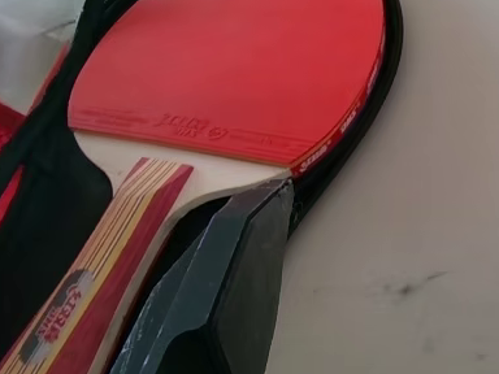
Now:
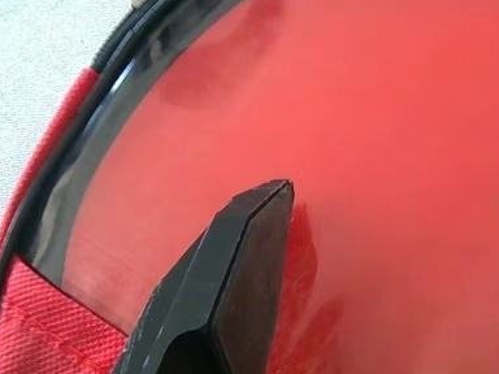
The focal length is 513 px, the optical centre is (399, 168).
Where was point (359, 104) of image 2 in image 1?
hidden
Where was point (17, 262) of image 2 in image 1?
out of view
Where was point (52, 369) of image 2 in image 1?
out of view
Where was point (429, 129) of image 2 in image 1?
hidden
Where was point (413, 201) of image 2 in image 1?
hidden
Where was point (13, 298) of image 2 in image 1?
out of view
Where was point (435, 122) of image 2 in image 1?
hidden
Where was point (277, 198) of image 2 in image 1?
on the gripper
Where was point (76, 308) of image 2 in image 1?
out of view
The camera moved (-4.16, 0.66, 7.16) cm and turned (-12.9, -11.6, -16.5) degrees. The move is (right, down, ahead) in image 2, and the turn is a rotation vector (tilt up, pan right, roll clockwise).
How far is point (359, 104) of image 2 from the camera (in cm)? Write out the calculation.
Same point in image 1: hidden, so can't triangulate
Depth: about 15.1 cm
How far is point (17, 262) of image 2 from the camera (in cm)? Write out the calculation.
Same point in image 1: out of view, so can't triangulate
Depth: about 13.3 cm
